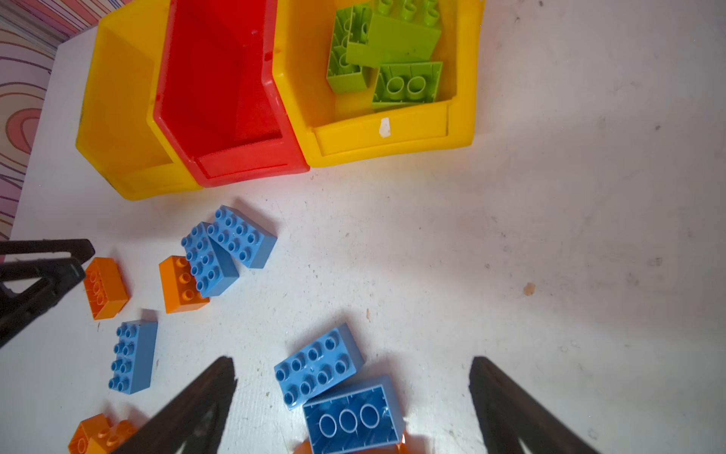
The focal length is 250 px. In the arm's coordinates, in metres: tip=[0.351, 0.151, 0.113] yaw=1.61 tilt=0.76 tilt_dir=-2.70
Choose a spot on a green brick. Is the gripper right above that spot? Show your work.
Green brick: pixel (407, 84)
Spot straight below the gripper: (402, 331)
Offset right in the image ≈ 0.015 m
Offset up in the image ≈ 0.174 m
Image right, in the arm's axes = (cos(yaw), sin(yaw)) = (cos(1.61), sin(1.61)) = (-0.039, 0.999)
Image up, in the arm's axes = (-sin(yaw), cos(yaw)) = (-0.999, -0.039)
Move = offset right × image right + offset up × image up = 0.015 × (-0.039, 0.999) + 0.174 × (-0.999, -0.039) = (-0.174, 0.008) m
Target = tip + move = (0.351, 0.151) + (-0.174, 0.008) = (0.177, 0.159) m
Distance to move = √((-0.174)² + 0.008²) = 0.174 m
Lined up (within 0.02 m)? 0.174 ≥ 0.02, so no
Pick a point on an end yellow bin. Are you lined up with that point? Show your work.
End yellow bin: pixel (119, 142)
Spot straight below the gripper: (402, 331)
Offset right in the image ≈ -0.302 m
Offset up in the image ≈ 0.177 m
Image right, in the arm's axes = (cos(yaw), sin(yaw)) = (cos(1.61), sin(1.61)) = (-0.039, 0.999)
Image up, in the arm's axes = (-sin(yaw), cos(yaw)) = (-0.999, -0.039)
Move = offset right × image right + offset up × image up = -0.302 × (-0.039, 0.999) + 0.177 × (-0.999, -0.039) = (-0.165, -0.309) m
Target = tip + move = (0.351, 0.151) + (-0.165, -0.309) = (0.186, -0.158) m
Distance to move = √((-0.165)² + (-0.309)²) = 0.350 m
Lined up (within 0.02 m)? 0.350 ≥ 0.02, so no
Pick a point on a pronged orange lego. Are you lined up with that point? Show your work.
Pronged orange lego: pixel (182, 298)
Spot straight below the gripper: (402, 331)
Offset right in the image ≈ -0.198 m
Offset up in the image ≈ 0.020 m
Image right, in the arm's axes = (cos(yaw), sin(yaw)) = (cos(1.61), sin(1.61)) = (-0.039, 0.999)
Image up, in the arm's axes = (-sin(yaw), cos(yaw)) = (-0.999, -0.039)
Move = offset right × image right + offset up × image up = -0.198 × (-0.039, 0.999) + 0.020 × (-0.999, -0.039) = (-0.012, -0.199) m
Target = tip + move = (0.351, 0.151) + (-0.012, -0.199) = (0.339, -0.048) m
Distance to move = √((-0.012)² + (-0.199)²) = 0.199 m
Lined up (within 0.02 m)? 0.199 ≥ 0.02, so no
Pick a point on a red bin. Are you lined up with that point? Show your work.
Red bin: pixel (220, 117)
Spot straight below the gripper: (402, 331)
Offset right in the image ≈ -0.177 m
Offset up in the image ≈ 0.191 m
Image right, in the arm's axes = (cos(yaw), sin(yaw)) = (cos(1.61), sin(1.61)) = (-0.039, 0.999)
Image up, in the arm's axes = (-sin(yaw), cos(yaw)) = (-0.999, -0.039)
Move = offset right × image right + offset up × image up = -0.177 × (-0.039, 0.999) + 0.191 × (-0.999, -0.039) = (-0.184, -0.184) m
Target = tip + move = (0.351, 0.151) + (-0.184, -0.184) = (0.167, -0.033) m
Distance to move = √((-0.184)² + (-0.184)²) = 0.260 m
Lined up (within 0.02 m)? 0.260 ≥ 0.02, so no
